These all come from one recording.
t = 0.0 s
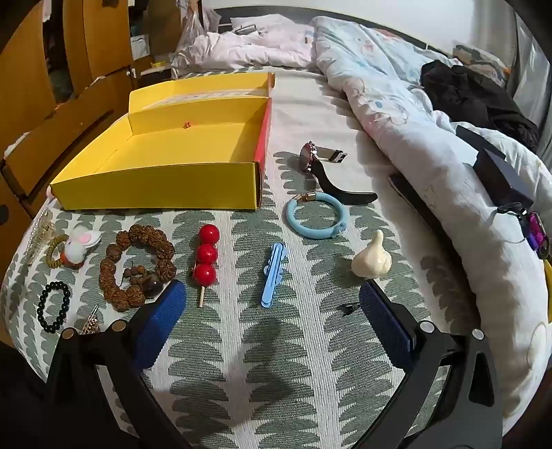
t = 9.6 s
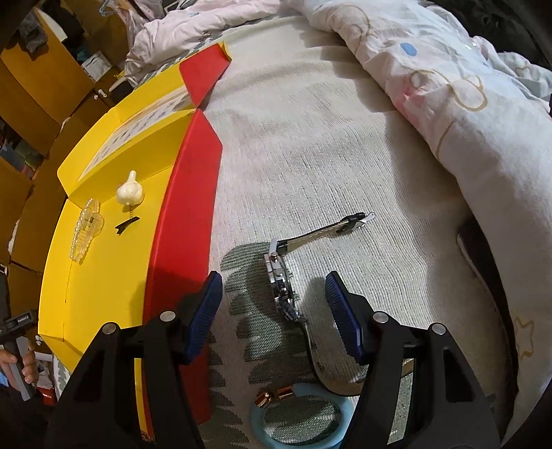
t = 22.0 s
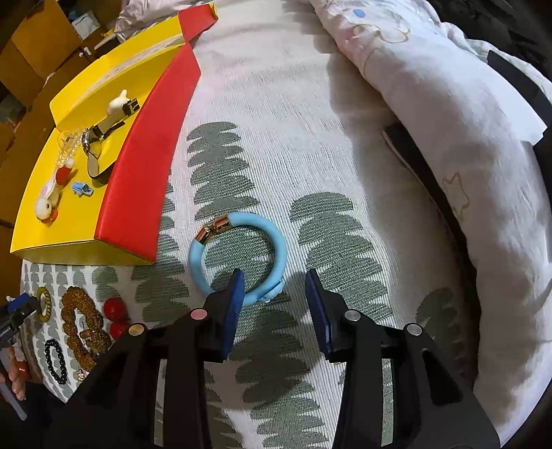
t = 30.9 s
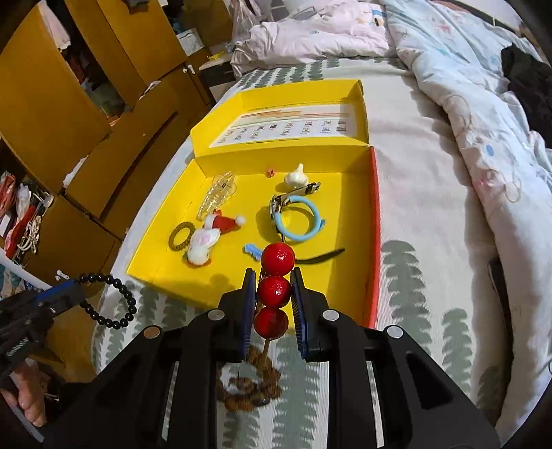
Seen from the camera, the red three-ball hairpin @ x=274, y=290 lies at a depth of 0.105 m.
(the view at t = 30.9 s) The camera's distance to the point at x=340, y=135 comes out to 0.311 m.
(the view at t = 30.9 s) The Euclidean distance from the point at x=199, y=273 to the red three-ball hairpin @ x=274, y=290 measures 0.218 m.
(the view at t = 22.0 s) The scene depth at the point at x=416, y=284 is 0.124 m.
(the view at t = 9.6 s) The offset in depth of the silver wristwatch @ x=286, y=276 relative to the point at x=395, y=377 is 0.090 m.
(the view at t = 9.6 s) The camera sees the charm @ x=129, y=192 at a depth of 0.198 m.
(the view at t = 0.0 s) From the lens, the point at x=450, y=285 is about 0.175 m away.
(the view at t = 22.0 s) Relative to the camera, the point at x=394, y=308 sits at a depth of 0.119 m.
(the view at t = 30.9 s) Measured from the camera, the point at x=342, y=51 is 0.584 m away.
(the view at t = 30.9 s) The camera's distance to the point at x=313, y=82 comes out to 0.447 m.
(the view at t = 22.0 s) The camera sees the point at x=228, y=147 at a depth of 0.168 m.
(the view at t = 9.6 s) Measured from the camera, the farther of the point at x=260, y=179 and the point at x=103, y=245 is the point at x=103, y=245.
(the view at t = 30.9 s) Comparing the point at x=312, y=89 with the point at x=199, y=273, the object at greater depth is the point at x=312, y=89.
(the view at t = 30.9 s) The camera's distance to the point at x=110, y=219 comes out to 0.836 m.
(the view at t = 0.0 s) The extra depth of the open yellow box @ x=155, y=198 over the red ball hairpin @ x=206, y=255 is 0.035 m.
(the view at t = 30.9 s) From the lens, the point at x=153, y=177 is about 1.061 m away.
